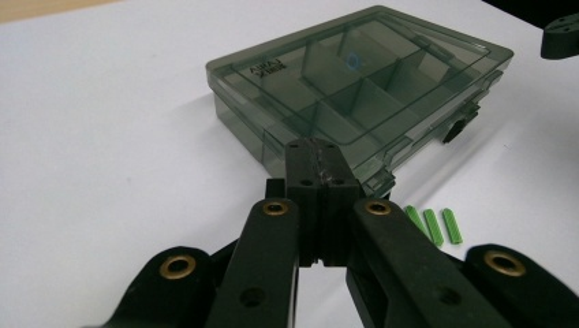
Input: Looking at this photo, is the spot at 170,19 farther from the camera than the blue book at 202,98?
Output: I can't find the blue book in this picture.
Input: What's the distance to the spot at 253,17 from the camera position? Answer in a sentence.
Output: I'd estimate 34.1 centimetres.
Input: What depth does the camera see the box at 355,89 at? Tell me briefly.
Output: Roughly 23.1 centimetres.
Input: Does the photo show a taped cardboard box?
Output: No
